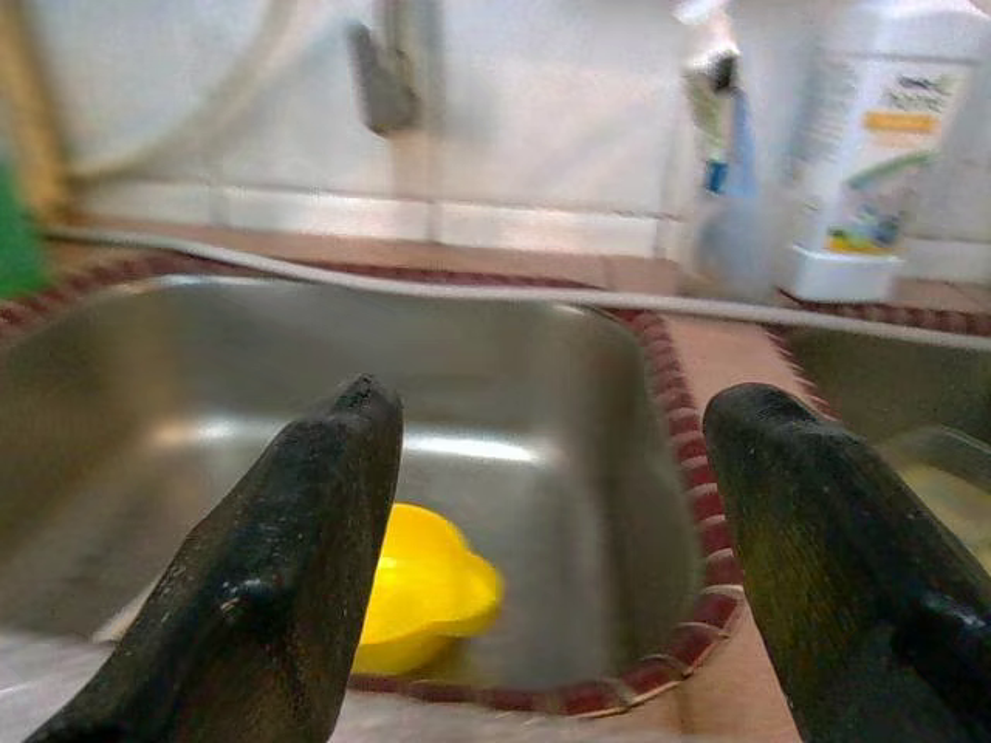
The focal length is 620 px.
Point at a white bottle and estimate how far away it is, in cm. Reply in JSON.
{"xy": [895, 65], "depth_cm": 38.2}
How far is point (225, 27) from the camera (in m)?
0.47
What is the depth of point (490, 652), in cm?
36.9
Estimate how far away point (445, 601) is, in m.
0.35
